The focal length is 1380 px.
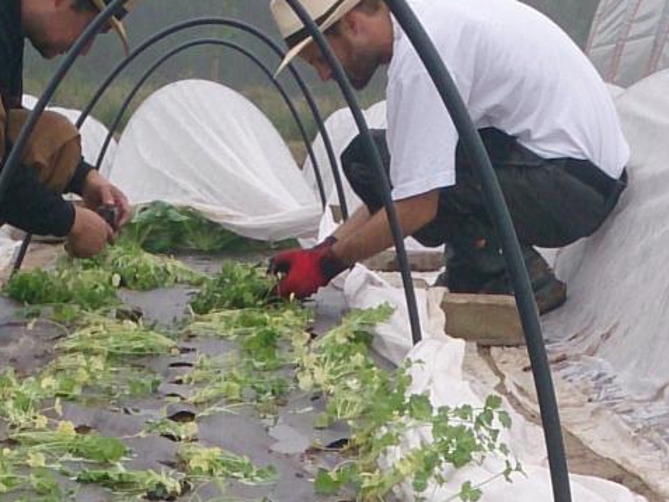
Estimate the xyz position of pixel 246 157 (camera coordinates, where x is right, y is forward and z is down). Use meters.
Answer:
(-0.67, 10.51, -0.71)

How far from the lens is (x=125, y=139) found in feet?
34.8

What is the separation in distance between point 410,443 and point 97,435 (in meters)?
0.77

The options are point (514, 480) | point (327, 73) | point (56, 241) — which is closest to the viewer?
point (514, 480)

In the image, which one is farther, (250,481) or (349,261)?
(349,261)

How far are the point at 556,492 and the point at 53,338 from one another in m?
2.83

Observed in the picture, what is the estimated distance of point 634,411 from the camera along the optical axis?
14.8ft

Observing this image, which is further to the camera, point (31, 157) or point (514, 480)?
point (31, 157)

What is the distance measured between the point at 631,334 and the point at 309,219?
3383mm

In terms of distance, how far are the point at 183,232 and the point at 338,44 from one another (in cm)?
308

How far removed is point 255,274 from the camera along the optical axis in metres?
5.94

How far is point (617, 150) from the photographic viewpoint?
5734 millimetres

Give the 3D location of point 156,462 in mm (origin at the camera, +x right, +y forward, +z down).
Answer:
(-435, 3350, 519)

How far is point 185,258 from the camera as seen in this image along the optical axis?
316 inches

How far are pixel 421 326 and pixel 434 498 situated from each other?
4.76 ft

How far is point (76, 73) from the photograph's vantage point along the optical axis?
47.8 feet

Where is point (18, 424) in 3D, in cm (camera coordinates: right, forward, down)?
(-81, 347, 45)

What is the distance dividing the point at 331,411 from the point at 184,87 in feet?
24.4

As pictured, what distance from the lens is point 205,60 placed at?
18.5 m

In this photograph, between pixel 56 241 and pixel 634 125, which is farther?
pixel 56 241

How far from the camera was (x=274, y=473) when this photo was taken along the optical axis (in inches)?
125

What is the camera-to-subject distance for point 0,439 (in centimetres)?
347

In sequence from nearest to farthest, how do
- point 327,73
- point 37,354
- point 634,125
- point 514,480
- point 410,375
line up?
1. point 514,480
2. point 410,375
3. point 37,354
4. point 327,73
5. point 634,125
